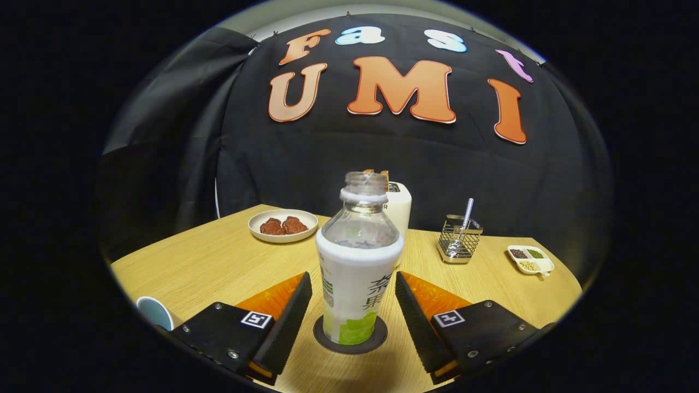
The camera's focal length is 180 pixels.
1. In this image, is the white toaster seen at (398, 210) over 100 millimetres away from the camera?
yes
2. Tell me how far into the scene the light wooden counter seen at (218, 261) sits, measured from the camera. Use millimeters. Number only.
259
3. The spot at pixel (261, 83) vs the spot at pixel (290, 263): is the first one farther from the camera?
yes
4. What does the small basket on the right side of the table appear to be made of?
Metal wire
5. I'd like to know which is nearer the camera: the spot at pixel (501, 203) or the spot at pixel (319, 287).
spot at pixel (319, 287)
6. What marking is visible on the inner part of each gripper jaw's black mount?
A black-and-white square marker
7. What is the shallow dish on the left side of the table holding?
Reddish-brown food pieces
